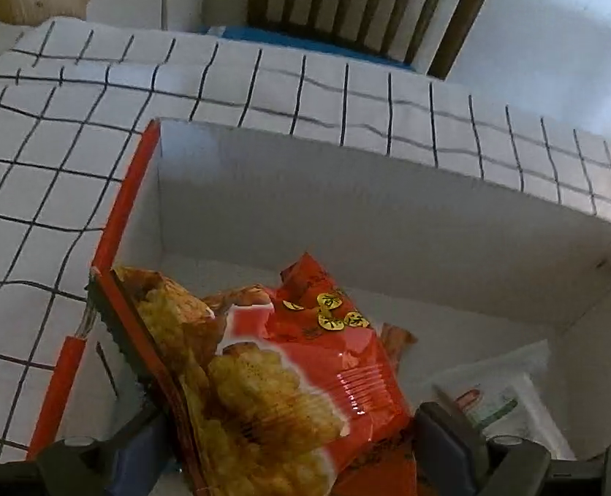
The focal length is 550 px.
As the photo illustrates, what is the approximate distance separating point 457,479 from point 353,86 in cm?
37.9

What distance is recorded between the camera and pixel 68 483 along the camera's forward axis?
78 millimetres

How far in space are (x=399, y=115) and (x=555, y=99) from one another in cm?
89.7

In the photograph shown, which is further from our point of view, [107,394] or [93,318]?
[107,394]

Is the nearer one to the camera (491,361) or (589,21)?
(491,361)

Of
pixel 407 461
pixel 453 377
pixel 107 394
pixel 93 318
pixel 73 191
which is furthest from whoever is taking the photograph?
pixel 73 191

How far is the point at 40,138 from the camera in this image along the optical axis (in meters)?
0.35

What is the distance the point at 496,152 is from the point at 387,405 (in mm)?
343

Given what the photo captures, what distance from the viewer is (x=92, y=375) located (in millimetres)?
195

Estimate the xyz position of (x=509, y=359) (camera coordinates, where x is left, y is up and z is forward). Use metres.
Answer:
(-0.114, -0.061, 0.285)

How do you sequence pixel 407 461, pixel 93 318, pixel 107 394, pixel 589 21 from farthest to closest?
pixel 589 21, pixel 107 394, pixel 93 318, pixel 407 461

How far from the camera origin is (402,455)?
0.12 metres

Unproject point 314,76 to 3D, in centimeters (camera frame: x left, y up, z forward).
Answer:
(-0.8, 14.0, 43.0)

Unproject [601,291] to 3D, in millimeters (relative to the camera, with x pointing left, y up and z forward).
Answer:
(-176, -24, 291)

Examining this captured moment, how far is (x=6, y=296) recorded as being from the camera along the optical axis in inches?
10.96

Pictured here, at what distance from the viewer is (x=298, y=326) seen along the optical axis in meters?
0.14

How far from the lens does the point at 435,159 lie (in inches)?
15.75

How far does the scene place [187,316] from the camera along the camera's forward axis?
13.2cm

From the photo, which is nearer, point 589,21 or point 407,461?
point 407,461

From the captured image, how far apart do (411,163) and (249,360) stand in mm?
154

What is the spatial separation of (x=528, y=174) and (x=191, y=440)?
374mm

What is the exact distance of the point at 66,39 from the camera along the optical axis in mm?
409

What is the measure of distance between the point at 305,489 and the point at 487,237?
19.6 centimetres
